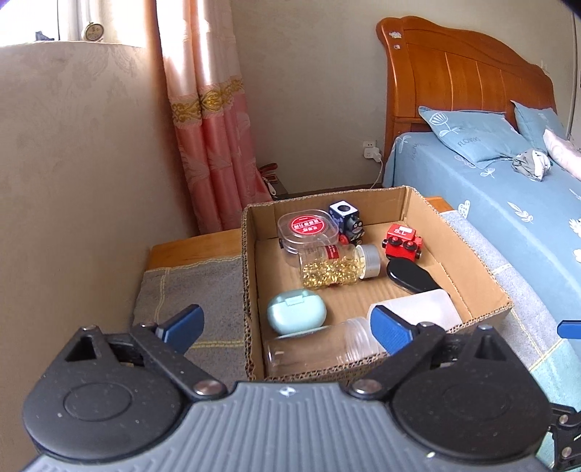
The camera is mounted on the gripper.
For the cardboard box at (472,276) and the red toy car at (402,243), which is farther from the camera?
The red toy car.
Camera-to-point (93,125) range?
~0.257 m.
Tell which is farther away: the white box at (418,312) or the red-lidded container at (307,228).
The red-lidded container.
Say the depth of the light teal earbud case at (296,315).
~0.255 m.
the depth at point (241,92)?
~0.887 m.
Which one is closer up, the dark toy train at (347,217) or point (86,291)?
Point (86,291).
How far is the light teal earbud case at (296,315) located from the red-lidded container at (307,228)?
~0.124 m.
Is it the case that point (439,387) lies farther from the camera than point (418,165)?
No.
